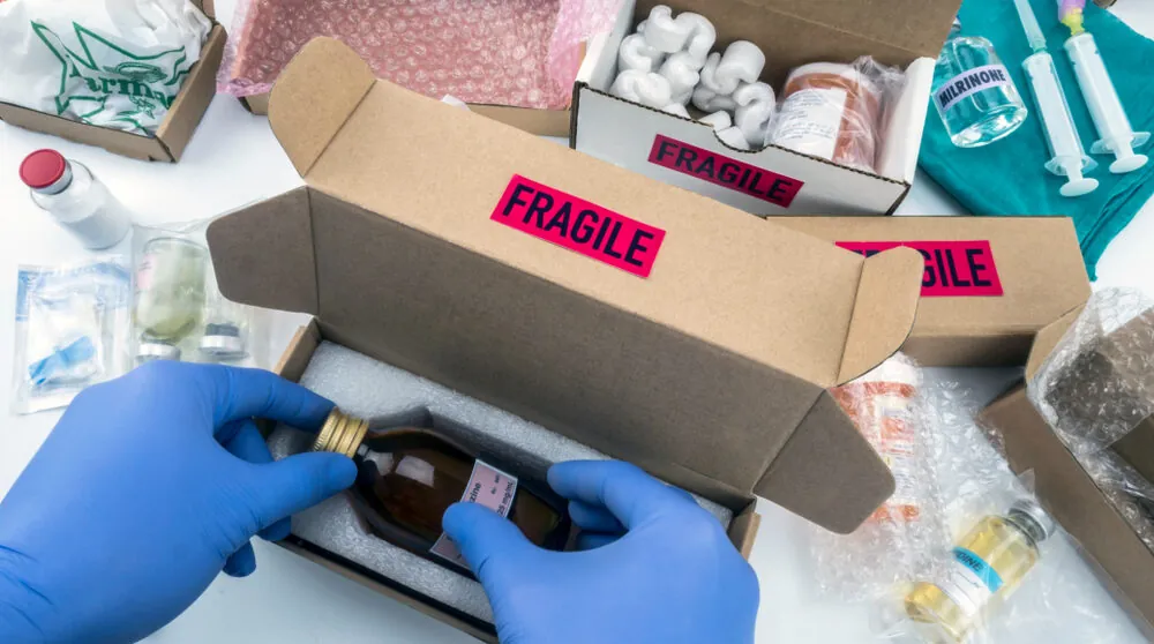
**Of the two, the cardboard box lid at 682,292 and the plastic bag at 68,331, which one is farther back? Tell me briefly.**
The farther one is the plastic bag.

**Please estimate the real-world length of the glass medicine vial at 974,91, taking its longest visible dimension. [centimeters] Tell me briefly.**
My estimate is 7.0 centimetres.

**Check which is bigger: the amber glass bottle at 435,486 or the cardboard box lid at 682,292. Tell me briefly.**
The cardboard box lid is physically larger.

